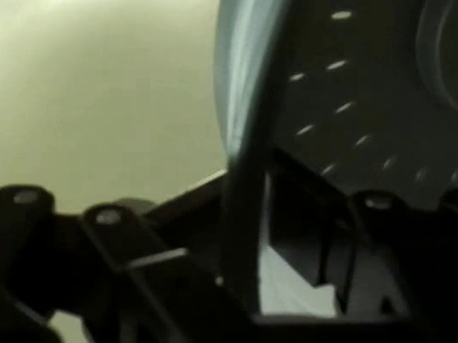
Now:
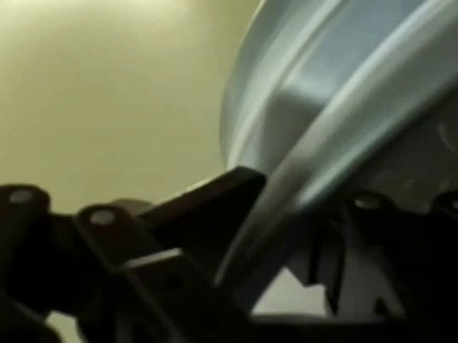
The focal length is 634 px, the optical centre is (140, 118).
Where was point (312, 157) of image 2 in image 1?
moved
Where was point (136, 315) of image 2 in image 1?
on the gripper
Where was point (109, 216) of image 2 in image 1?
on the gripper
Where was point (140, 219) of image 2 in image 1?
on the gripper
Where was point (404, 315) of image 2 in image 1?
on the gripper
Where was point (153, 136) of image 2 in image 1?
[210, 126]
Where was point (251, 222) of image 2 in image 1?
on the gripper
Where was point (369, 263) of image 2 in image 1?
on the gripper
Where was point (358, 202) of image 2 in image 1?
on the gripper
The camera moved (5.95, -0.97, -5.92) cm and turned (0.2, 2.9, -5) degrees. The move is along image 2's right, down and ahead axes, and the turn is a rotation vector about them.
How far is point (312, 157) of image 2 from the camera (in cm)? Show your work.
Same point in image 1: it moved, so can't triangulate
Depth ≈ 12.7 cm
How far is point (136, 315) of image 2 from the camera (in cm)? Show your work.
Same point in image 1: it moves with the camera, so can't triangulate
Depth ≈ 9.6 cm
